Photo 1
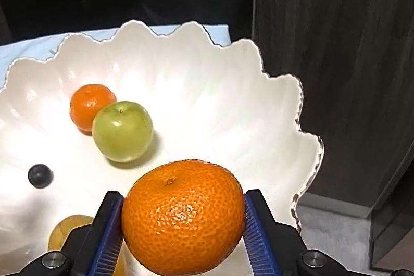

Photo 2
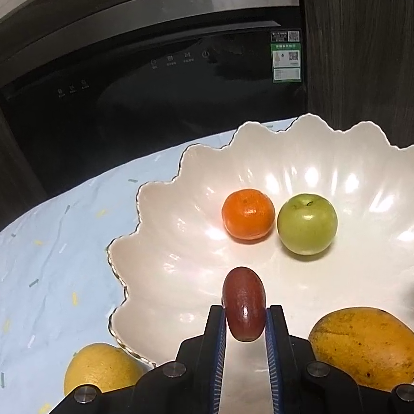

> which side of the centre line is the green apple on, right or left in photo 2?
Right.
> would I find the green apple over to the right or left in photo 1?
Left.
